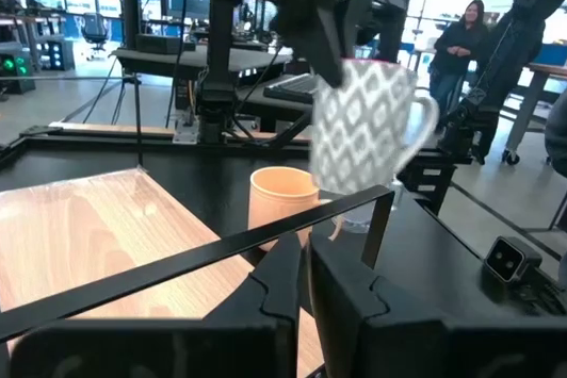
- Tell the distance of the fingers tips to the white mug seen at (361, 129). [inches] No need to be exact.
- Around 7in, I'd say.
